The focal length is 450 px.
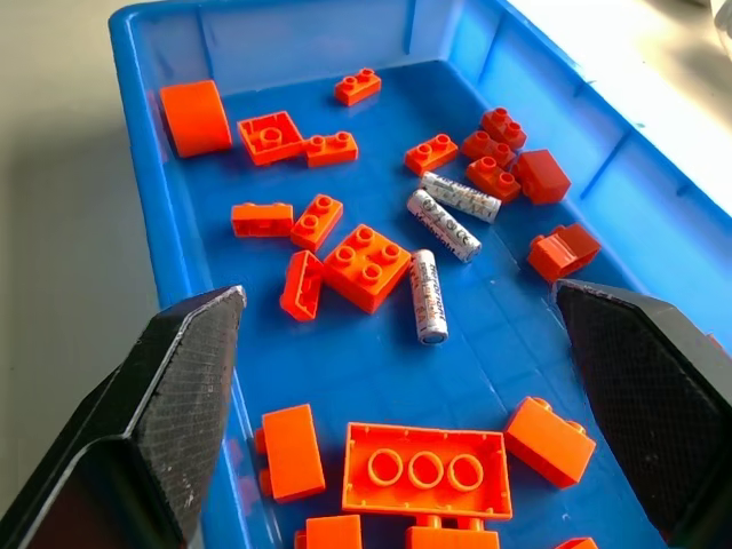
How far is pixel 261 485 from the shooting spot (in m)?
0.162

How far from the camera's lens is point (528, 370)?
0.200 metres

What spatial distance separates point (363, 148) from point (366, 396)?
0.508 feet

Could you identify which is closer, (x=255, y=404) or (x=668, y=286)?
(x=255, y=404)

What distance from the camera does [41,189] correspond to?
0.240 m

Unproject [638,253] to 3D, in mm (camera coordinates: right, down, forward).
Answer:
(137, -10, 224)

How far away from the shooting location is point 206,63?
0.890 ft

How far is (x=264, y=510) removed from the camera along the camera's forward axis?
0.160m

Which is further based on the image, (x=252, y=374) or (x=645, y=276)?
(x=645, y=276)

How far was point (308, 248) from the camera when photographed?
22.8 centimetres

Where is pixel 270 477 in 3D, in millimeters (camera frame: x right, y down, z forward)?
(-32, 71, 158)

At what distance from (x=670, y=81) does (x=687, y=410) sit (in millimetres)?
371

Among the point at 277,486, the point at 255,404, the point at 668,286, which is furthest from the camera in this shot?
the point at 668,286

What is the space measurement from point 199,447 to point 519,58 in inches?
10.98

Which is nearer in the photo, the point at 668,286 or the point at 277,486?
the point at 277,486

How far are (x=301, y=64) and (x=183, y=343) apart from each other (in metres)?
0.272

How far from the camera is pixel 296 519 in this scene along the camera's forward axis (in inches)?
6.29

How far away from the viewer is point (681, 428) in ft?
0.206

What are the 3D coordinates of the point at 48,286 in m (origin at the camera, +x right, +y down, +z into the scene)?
(-0.146, 0.006, 0.209)

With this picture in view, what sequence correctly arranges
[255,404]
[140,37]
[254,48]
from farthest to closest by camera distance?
[254,48]
[140,37]
[255,404]

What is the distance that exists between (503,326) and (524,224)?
0.219ft

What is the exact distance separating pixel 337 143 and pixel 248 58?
0.275ft

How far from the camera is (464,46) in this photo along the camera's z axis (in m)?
0.312
